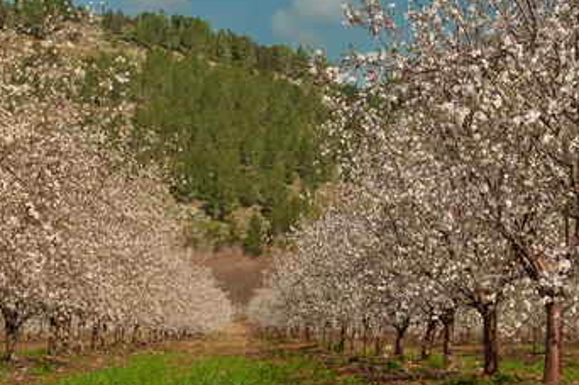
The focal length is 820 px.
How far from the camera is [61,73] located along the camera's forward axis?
19.9 metres

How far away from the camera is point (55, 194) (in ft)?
64.0

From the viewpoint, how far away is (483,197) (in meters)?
15.8

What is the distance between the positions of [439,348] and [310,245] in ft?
65.1

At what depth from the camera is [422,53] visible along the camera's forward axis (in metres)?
16.0

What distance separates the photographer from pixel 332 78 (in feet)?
44.8

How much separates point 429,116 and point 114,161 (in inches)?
810

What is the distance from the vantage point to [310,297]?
59.1 metres

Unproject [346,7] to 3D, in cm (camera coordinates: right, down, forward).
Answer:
(120, -392, 1734)

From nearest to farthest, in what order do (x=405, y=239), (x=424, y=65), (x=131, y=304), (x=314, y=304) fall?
(x=424, y=65), (x=405, y=239), (x=131, y=304), (x=314, y=304)

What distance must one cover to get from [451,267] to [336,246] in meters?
24.9

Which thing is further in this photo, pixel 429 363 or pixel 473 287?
pixel 429 363

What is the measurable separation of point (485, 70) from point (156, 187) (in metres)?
37.1

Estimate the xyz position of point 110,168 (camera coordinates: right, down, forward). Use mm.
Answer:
(-8210, -1074, 37122)

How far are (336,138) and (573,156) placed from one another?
10.5m

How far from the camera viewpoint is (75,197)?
100 feet

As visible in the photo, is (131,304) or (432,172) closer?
(432,172)

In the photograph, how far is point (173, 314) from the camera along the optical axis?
67690 millimetres

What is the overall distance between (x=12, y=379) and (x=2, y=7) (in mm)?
12397

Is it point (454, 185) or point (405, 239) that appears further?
point (405, 239)

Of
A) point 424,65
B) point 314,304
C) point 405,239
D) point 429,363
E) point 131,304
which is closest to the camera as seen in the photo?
point 424,65

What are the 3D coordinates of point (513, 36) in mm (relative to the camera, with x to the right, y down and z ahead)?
(3780, -2645, 14118)

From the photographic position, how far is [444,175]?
18.9 meters
